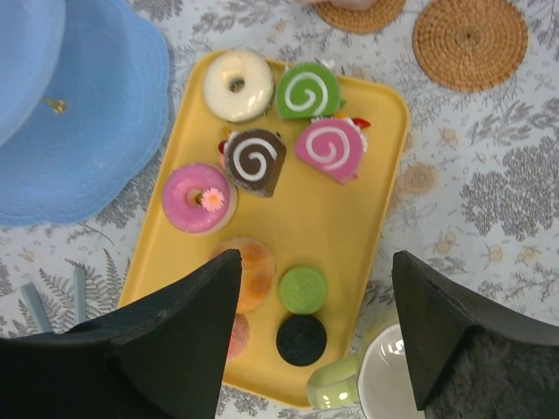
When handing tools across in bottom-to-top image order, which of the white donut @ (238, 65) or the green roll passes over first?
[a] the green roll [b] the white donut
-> [a]
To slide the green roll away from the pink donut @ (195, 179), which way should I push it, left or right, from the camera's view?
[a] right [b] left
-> [a]
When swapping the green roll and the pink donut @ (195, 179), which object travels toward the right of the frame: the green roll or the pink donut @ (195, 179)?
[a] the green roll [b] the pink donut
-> [b]
